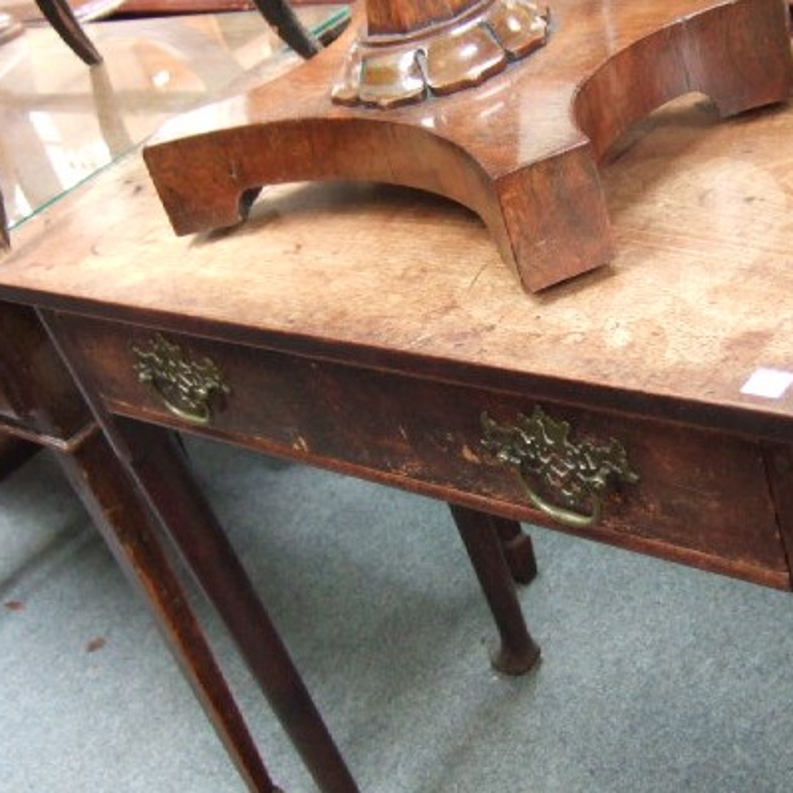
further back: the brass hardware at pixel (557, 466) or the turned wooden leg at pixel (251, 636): The turned wooden leg.
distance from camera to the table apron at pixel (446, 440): 4.4 feet.
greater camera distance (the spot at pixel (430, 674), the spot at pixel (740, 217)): The spot at pixel (430, 674).
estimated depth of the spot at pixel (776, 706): 6.8 feet.
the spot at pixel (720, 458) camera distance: 3.9 feet.
